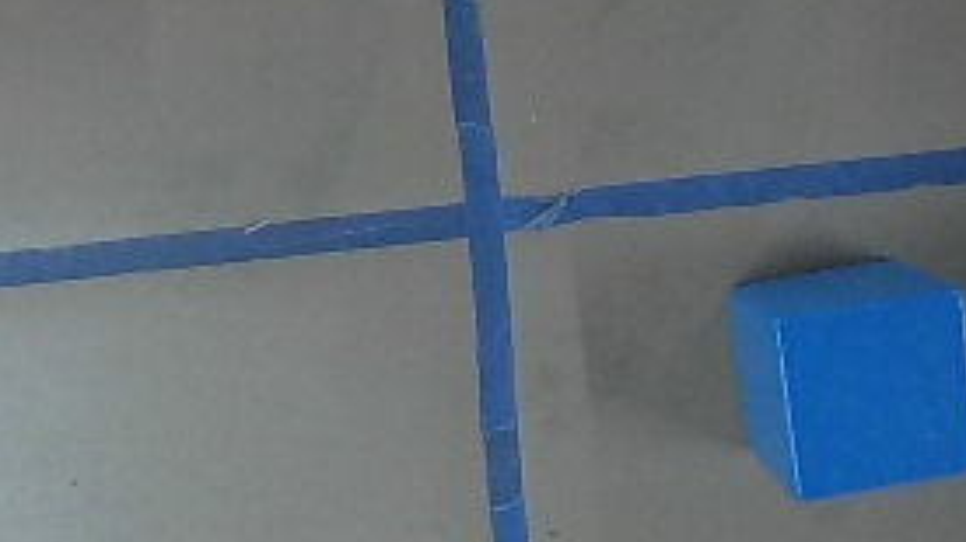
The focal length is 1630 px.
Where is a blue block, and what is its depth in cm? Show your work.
Location: (855, 354)
Endpoints: (840, 270), (878, 487)
Size in pixels = sqrt((878 - 840)^2 + (487 - 270)^2) = 220 px
Real size ≈ 6.0 cm
Distance = focal length * real size / size in pixels = 1630 * 6.0 / 220 = 44.5 cm
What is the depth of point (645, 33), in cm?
44.5
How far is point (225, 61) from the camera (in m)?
0.45
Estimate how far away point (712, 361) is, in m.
0.46
